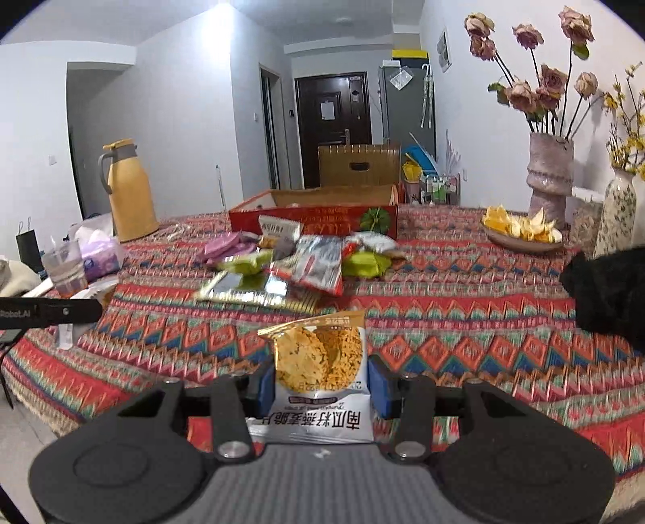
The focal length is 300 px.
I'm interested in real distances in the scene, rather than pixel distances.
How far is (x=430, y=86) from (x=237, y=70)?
6.659 ft

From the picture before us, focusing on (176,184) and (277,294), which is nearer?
(277,294)

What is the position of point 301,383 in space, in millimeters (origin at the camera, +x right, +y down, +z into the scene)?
(-10, 40, 124)

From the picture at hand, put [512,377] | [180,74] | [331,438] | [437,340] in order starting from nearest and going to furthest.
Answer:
1. [331,438]
2. [512,377]
3. [437,340]
4. [180,74]

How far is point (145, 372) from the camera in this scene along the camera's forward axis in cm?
25.9

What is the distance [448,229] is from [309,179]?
4.695 m

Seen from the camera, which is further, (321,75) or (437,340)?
(321,75)

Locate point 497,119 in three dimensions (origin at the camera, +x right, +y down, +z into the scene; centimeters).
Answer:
(82.9, -82.2, 108.3)

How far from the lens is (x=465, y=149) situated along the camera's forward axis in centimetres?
170.4

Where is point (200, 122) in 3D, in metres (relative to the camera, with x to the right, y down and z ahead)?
(-1.307, -1.774, 2.600)

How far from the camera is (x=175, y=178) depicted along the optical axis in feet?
9.679

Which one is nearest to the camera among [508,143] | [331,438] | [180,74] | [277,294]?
[331,438]

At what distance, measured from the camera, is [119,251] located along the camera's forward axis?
550 millimetres

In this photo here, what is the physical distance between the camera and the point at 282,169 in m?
4.076

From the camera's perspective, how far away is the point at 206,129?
263.5 cm

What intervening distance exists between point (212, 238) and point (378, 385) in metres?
0.639

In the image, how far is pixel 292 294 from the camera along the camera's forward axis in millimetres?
373

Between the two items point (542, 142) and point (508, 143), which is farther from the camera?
point (508, 143)

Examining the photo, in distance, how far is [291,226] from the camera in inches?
17.97

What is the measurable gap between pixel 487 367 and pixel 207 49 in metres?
3.516

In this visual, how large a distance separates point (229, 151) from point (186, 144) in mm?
546

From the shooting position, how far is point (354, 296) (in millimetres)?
368

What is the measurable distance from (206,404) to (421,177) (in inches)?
98.60
